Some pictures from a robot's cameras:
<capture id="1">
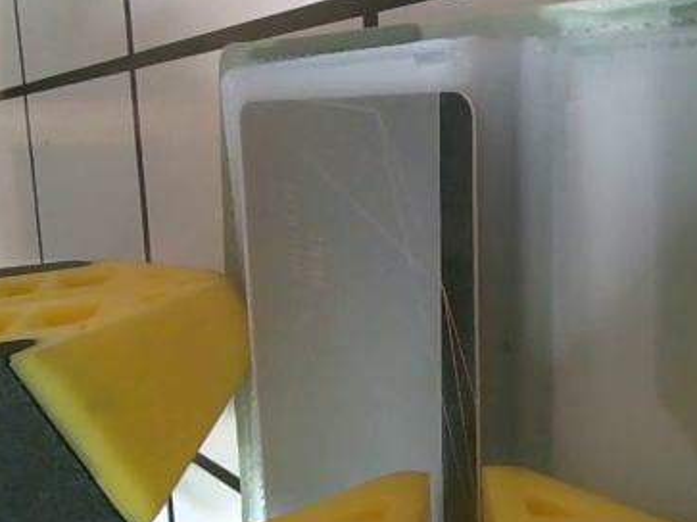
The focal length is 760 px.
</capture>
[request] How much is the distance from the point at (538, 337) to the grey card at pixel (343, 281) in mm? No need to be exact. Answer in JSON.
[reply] {"answer_mm": 33}
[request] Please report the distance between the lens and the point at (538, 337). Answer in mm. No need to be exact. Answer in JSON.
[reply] {"answer_mm": 91}
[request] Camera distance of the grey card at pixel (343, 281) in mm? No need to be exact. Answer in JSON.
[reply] {"answer_mm": 112}
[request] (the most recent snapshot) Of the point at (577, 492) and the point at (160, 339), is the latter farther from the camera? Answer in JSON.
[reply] {"answer": true}
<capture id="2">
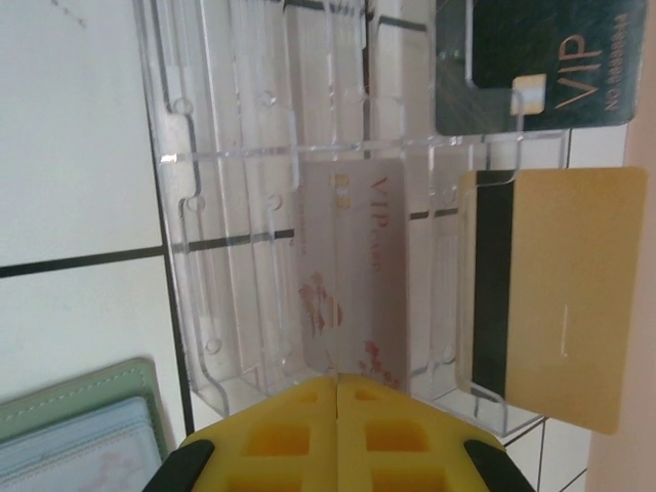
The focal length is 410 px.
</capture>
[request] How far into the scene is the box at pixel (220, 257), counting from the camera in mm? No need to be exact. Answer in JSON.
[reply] {"answer_mm": 171}
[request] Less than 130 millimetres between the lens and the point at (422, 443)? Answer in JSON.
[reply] {"answer": true}
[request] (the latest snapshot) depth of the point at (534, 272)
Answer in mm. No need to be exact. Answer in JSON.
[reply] {"answer_mm": 135}
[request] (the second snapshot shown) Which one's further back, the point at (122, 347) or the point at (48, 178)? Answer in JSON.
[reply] {"answer": "point at (122, 347)"}
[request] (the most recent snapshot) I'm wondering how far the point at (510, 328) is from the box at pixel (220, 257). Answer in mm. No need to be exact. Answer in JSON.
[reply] {"answer_mm": 117}
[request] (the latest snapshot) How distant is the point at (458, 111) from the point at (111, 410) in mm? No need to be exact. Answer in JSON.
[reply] {"answer_mm": 162}
